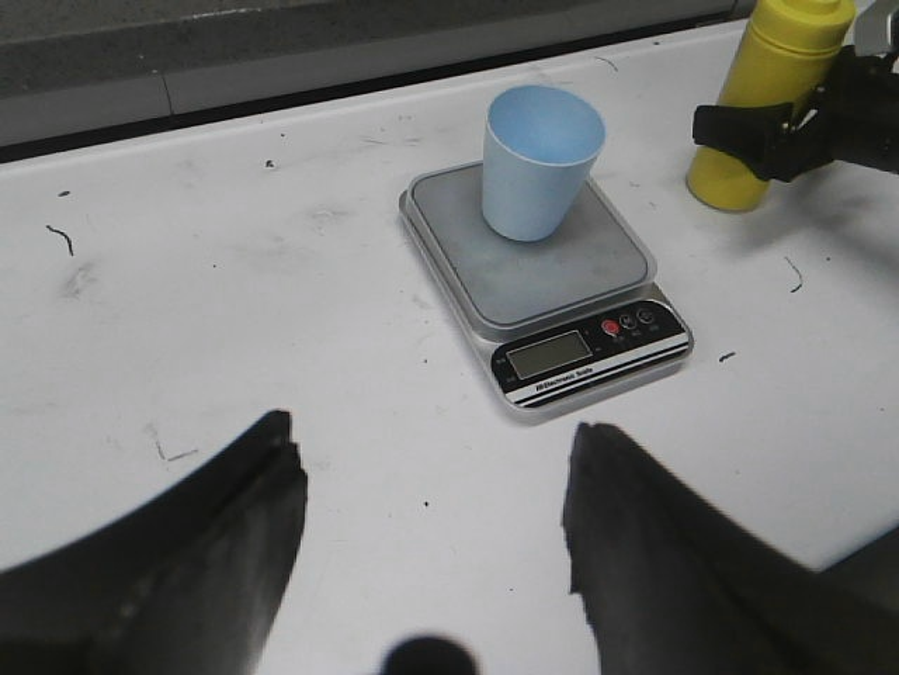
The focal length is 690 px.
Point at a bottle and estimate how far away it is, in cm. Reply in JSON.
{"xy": [791, 42], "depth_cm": 44.5}
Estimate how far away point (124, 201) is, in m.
0.505
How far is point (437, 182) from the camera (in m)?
0.503
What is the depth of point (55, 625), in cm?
5.3
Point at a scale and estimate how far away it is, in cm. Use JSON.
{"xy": [569, 324], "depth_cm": 46.1}
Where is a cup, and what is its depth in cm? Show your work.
Location: (544, 134)
Edge pixels: (494, 229), (564, 90)
Size in the image = sqrt((564 - 494)^2 + (229 - 90)^2) = 156 px
Actual size: about 10.0 cm
Distance from the camera = focal length * actual size / size in the image = 690 * 10.0 / 156 = 44.2 cm
